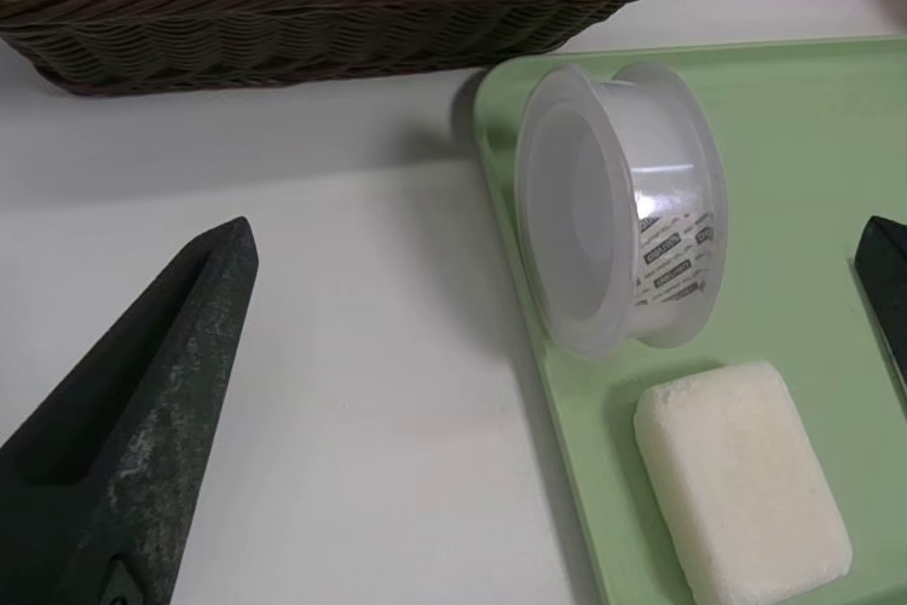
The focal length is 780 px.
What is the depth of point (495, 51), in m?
0.356
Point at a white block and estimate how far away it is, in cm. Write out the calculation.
Location: (760, 535)
Endpoints: (702, 374), (782, 601)
Span in pixels = sqrt((782 - 702)**2 + (601 - 374)**2) = 241 px
Physical span ~ 8.3 cm
Distance = focal length * physical span / span in pixels = 780 * 8.3 / 241 = 26.9 cm
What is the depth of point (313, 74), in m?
0.342
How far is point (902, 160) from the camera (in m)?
0.404
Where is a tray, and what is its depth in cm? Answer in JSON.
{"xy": [845, 117], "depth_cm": 40.8}
